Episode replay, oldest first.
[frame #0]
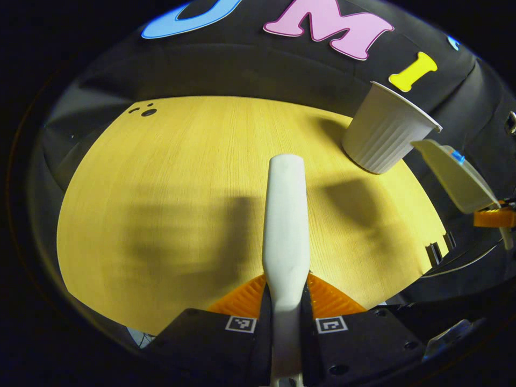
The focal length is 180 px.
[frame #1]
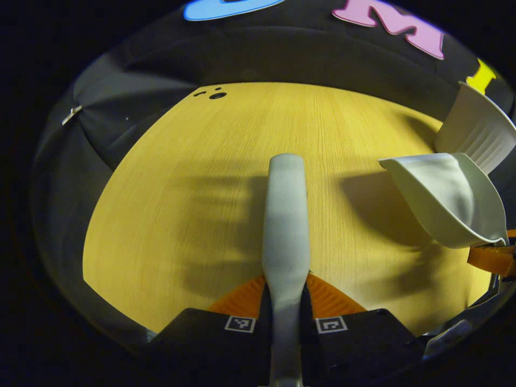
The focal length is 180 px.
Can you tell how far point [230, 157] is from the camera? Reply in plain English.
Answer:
27.3 centimeters or so.
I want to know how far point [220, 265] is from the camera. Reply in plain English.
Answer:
The camera is 18.0 centimeters from point [220, 265].
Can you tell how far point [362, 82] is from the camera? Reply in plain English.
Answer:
It's roughly 35.5 centimeters from the lens.
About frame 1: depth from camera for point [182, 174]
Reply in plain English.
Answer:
Depth: 26.7 centimeters.
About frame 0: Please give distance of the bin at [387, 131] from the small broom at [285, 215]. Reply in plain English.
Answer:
My estimate is 33.4 centimeters.
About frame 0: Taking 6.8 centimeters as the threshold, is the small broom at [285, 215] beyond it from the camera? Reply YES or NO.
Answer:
YES
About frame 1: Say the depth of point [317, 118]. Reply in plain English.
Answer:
Estimated at 32.7 centimeters.
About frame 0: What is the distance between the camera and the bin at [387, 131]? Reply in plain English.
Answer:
Somewhere near 27.0 centimeters.
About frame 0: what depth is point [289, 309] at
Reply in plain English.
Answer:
Point [289, 309] sits about 8.9 centimeters away.
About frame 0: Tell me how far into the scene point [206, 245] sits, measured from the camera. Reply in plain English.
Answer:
21.9 centimeters or so.
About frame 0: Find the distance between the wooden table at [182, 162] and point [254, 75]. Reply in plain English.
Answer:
roughly 40.5 centimeters
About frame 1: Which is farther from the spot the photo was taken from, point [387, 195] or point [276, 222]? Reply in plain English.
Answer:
Point [387, 195] is further.
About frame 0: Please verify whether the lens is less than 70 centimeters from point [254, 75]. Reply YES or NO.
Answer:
YES
